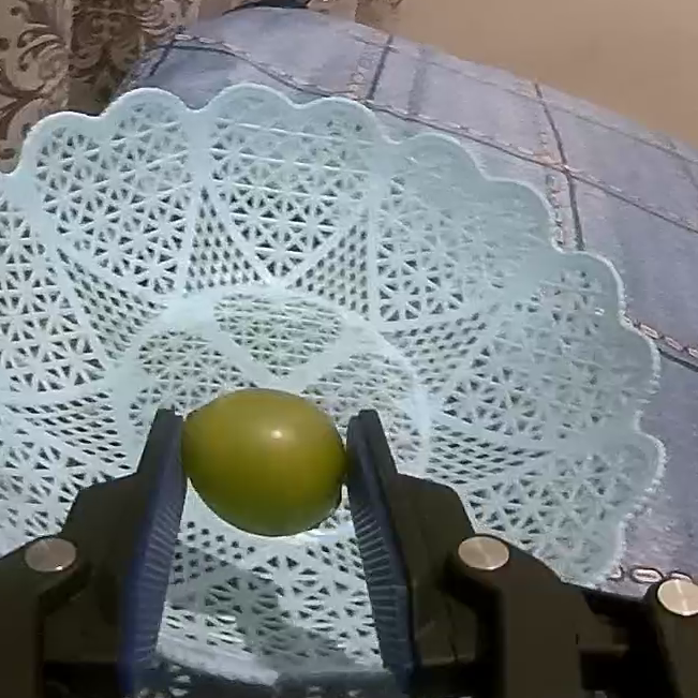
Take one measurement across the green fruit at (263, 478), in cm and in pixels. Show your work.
Actual size ≈ 2.6 cm
Endpoints: (263, 390), (263, 535)
Size in pixels = 535 - 390 = 145 px
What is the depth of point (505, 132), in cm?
38.2
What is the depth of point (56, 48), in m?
0.25
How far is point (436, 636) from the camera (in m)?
0.07
